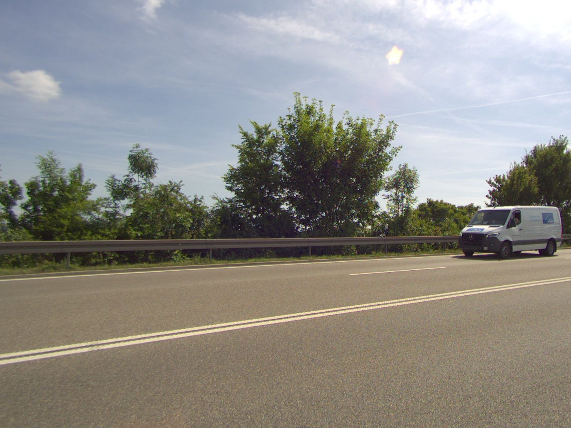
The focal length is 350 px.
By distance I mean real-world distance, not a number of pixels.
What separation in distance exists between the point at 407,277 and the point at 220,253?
793 cm

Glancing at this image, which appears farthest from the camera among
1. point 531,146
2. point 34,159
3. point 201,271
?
point 531,146

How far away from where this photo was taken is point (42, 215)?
12.5 meters

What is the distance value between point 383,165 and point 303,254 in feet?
23.3

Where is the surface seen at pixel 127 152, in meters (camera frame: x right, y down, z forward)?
(-6.07, -2.29, 13.89)

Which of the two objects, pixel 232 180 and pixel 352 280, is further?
pixel 232 180

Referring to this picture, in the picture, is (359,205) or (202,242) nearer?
(202,242)

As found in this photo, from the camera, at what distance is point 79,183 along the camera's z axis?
534 inches

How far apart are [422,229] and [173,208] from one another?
1377 cm

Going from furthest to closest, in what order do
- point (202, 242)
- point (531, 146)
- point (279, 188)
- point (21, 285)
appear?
point (531, 146) > point (279, 188) > point (202, 242) > point (21, 285)

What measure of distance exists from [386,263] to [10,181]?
45.5 feet

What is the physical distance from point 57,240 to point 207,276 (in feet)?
14.7

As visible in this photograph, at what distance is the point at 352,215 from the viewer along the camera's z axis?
17.9 m

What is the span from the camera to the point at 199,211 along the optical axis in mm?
14934

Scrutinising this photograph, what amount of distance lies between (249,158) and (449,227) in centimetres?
1313

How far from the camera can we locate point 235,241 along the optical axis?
12461mm

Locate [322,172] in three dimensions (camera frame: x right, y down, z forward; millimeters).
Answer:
(1834, -1984, 17394)

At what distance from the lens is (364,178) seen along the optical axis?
18.1 metres

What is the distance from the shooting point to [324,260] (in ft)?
41.9

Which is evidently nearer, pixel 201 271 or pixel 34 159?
pixel 201 271

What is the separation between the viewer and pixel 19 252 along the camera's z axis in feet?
38.8

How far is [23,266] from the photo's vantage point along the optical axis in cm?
995

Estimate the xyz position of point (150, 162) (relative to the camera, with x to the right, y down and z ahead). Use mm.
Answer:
(-5110, -1876, 13677)
